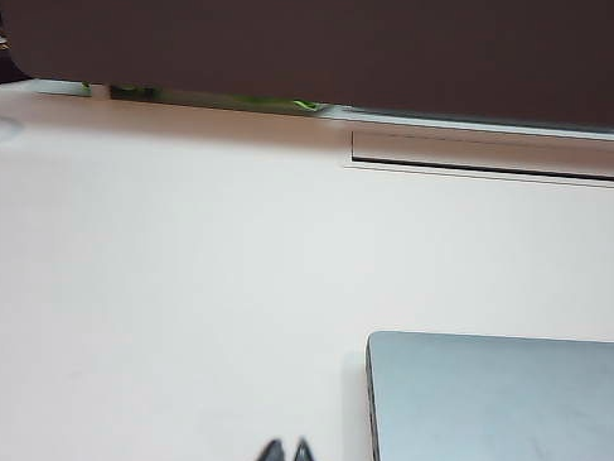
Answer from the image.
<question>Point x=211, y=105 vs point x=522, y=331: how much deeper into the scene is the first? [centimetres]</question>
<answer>Around 35.9 cm.</answer>
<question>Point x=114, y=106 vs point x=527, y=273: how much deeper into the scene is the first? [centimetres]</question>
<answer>Around 27.0 cm.</answer>
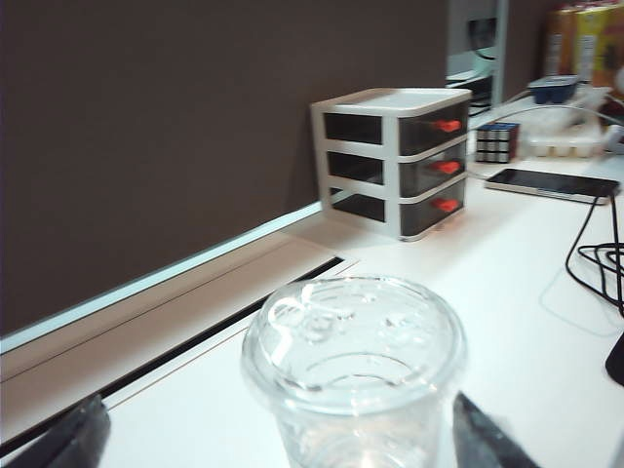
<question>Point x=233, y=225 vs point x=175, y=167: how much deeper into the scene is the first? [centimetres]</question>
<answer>Around 7.3 cm.</answer>
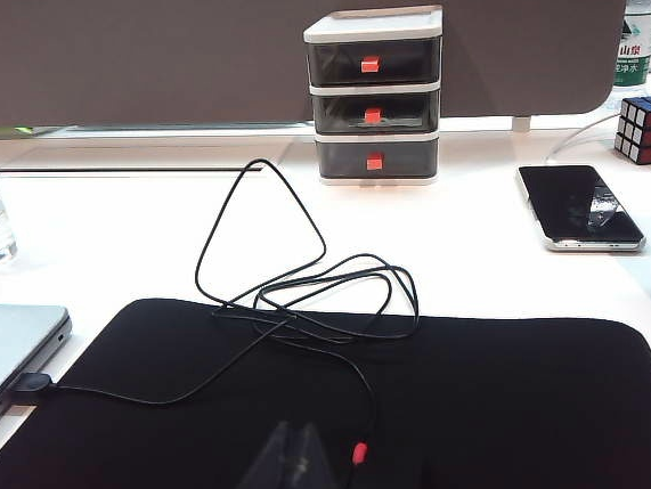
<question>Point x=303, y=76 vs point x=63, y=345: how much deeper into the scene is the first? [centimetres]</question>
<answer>Around 30.9 cm.</answer>
